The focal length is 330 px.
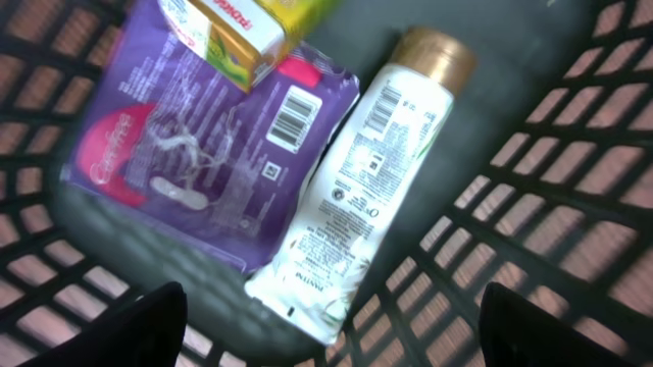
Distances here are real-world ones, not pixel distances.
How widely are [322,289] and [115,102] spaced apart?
16.4 cm

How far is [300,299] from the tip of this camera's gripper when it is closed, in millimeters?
145

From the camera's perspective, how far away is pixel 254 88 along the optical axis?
0.18 meters

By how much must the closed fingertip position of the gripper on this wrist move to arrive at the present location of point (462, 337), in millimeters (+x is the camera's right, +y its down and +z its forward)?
(66, 40, 64)

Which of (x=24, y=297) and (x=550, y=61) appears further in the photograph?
(x=550, y=61)

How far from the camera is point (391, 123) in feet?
0.63

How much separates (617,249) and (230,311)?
0.23 meters

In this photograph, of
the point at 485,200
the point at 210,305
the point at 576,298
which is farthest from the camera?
the point at 210,305

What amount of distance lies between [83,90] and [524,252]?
0.27 m

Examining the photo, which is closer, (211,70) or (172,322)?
(172,322)

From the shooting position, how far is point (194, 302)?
0.798ft

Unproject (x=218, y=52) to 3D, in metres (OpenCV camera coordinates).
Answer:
(-0.051, -0.063, 0.156)

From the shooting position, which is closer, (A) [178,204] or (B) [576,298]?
(B) [576,298]

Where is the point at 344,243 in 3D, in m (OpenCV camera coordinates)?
(0.011, 0.038, 0.213)

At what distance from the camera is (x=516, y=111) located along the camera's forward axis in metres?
0.23

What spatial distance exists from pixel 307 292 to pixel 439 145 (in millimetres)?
136

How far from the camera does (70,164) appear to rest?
0.596 feet

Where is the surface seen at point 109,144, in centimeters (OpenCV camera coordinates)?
(-11.6, -2.2, 17.5)

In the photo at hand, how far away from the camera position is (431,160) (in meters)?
0.23

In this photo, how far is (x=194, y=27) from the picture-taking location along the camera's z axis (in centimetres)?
15.1

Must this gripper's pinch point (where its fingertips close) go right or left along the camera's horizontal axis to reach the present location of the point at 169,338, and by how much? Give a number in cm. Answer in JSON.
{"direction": "left", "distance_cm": 4.1}

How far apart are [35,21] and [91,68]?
0.132ft

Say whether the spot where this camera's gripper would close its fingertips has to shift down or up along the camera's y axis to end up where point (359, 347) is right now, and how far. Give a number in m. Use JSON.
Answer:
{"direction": "down", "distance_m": 0.071}

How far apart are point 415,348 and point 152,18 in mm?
218

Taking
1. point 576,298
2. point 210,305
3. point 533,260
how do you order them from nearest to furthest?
point 576,298 → point 533,260 → point 210,305

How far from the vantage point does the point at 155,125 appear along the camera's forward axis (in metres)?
0.17

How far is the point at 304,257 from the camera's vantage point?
220 millimetres
